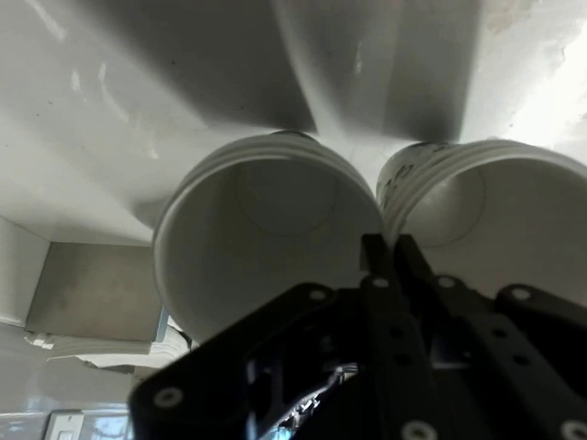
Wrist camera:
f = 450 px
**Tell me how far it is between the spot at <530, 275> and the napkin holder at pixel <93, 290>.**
about 486 millimeters

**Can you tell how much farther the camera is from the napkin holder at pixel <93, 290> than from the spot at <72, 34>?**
about 319 millimeters

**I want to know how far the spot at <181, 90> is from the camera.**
about 251 millimeters

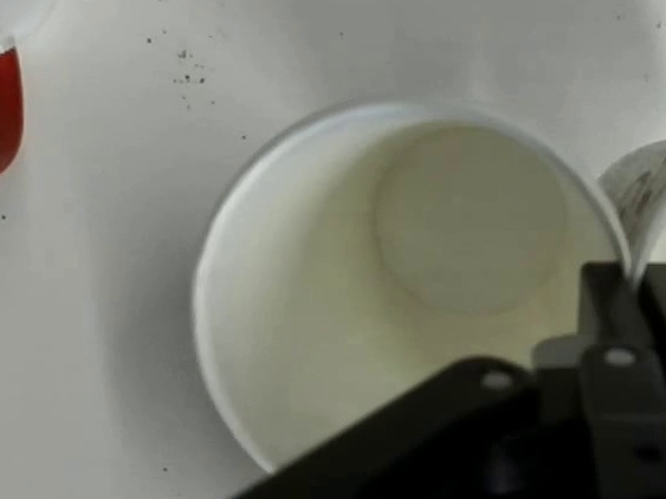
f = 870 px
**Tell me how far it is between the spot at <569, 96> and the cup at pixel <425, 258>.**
about 91 millimeters

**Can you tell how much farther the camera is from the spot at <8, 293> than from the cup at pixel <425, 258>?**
about 104 millimeters

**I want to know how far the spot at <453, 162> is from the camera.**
about 259 millimeters

